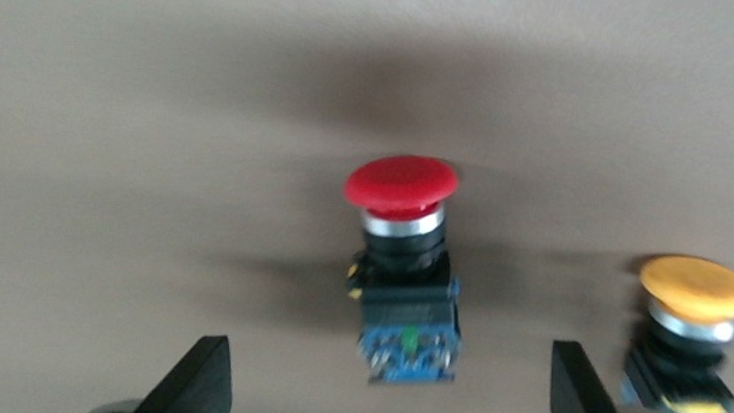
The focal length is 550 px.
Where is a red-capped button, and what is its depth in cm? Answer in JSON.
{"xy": [405, 187], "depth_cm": 18.6}
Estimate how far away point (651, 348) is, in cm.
20.9
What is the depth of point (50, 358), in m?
0.228
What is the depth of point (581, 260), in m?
0.218
